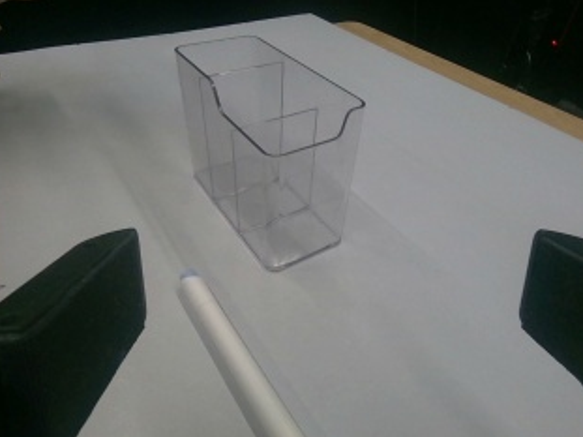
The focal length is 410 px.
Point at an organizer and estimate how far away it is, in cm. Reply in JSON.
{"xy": [233, 81], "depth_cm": 28.6}
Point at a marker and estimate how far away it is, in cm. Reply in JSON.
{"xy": [265, 413], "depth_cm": 18.4}
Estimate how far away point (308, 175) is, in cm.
22.1
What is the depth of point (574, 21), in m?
1.787
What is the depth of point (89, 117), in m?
0.400
